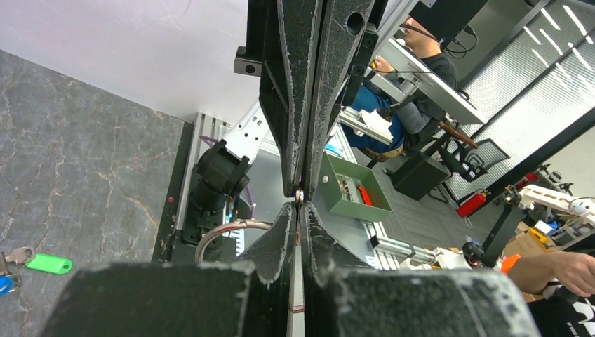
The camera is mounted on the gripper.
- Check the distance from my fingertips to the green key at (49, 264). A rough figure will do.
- 16 in.
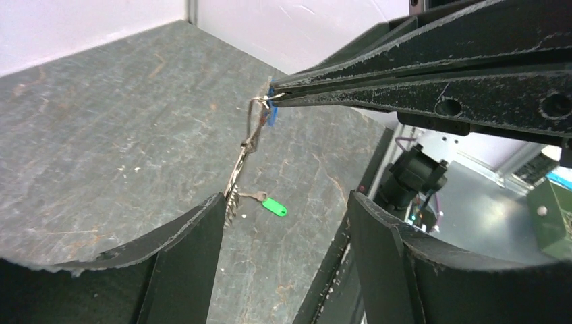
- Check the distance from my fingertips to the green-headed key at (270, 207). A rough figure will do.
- 15 in.
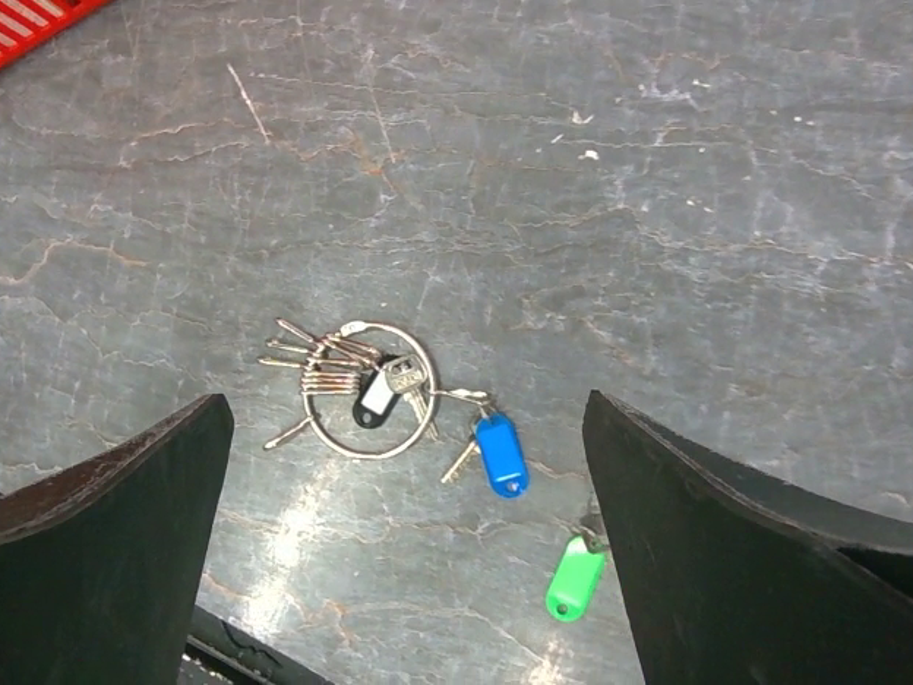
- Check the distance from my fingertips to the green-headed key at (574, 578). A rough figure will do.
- 10 in.
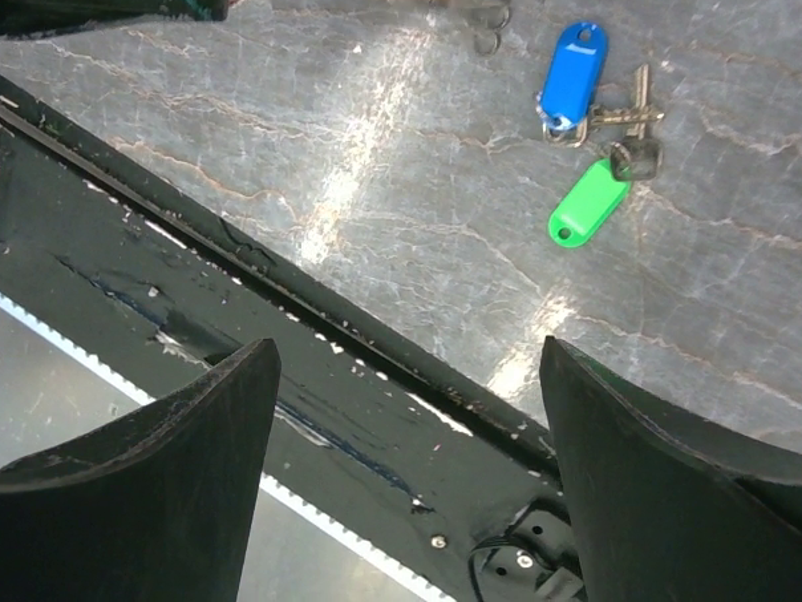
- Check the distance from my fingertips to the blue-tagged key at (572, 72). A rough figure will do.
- 7 in.
